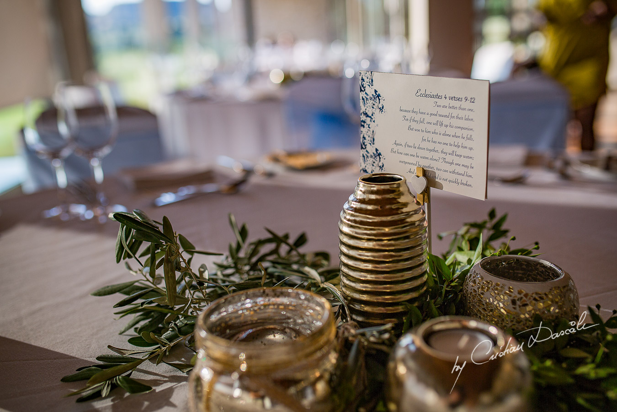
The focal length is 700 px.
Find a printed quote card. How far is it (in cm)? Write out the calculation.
Position in the image: (426, 128)
Opposite edges: (359, 96), (486, 158)
Size in the image = √((486 - 359)² + (158 - 96)²) = 141 px
True size ≈ 13.4 cm
Depth = focal length · true size / size in the image = 700 · 13.4 / 141 = 66.5 cm
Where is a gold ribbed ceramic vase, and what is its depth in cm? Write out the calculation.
Position in the image: (382, 249)
Opposite edges: (380, 323), (383, 173)
Size in the image = √((383 - 380)² + (323 - 173)²) = 150 px
True size ≈ 13.3 cm
Depth = focal length · true size / size in the image = 700 · 13.3 / 150 = 62.1 cm
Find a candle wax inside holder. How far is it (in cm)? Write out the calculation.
Position in the image: (462, 344)
Opposite edges: (428, 338), (492, 348)
Size in the image = √((492 - 428)² + (348 - 338)²) = 65 px
True size ≈ 4.7 cm
Depth = focal length · true size / size in the image = 700 · 4.7 / 65 = 50.6 cm
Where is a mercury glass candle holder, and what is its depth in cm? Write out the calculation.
Position in the image: (518, 292)
Opposite edges: (464, 288), (577, 295)
Size in the image = √((577 - 464)² + (295 - 288)²) = 113 px
True size ≈ 9.8 cm
Depth = focal length · true size / size in the image = 700 · 9.8 / 113 = 60.7 cm
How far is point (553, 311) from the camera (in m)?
0.59
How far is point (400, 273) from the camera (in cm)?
61.6
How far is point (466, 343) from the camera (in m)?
0.50
